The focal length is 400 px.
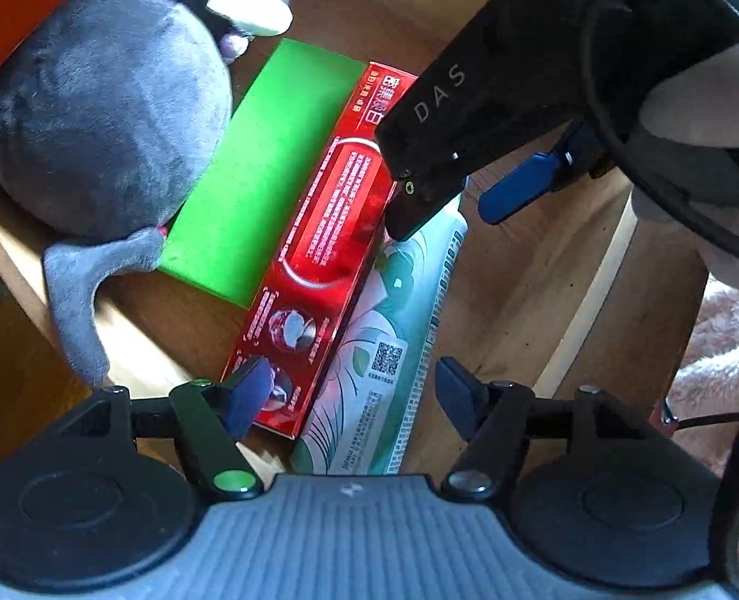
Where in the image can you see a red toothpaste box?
(324,262)

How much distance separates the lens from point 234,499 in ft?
0.201

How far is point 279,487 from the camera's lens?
64mm

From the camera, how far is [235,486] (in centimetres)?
6.3

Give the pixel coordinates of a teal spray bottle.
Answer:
[394, 348]

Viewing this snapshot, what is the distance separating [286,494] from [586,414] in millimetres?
71

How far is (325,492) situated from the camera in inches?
2.53

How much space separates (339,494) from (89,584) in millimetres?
45

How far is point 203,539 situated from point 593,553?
0.194ft

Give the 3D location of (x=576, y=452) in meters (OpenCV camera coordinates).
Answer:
(0.043, 0.031, 0.070)

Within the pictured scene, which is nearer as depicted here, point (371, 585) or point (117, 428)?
point (371, 585)

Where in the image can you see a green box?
(259, 171)

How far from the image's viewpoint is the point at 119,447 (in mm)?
65

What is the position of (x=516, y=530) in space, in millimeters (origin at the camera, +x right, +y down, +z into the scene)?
(24, 37, 53)

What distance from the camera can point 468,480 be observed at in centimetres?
6.6

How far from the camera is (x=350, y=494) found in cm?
6.4

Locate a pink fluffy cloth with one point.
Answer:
[722,348]

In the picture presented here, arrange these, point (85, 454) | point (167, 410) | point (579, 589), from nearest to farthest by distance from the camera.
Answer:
1. point (579, 589)
2. point (85, 454)
3. point (167, 410)

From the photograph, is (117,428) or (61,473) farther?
(117,428)

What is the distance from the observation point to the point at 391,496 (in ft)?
0.210
